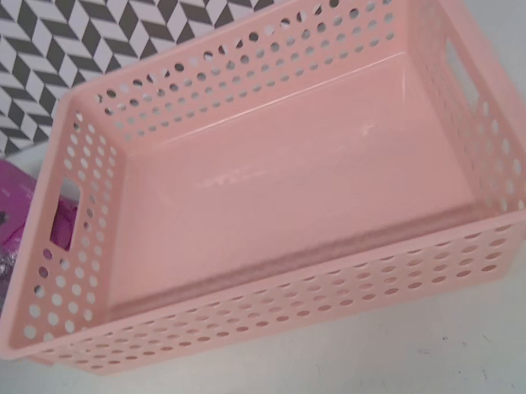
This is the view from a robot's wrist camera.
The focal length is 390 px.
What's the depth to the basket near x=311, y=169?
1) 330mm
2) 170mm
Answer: 1
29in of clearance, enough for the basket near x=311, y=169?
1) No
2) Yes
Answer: 2
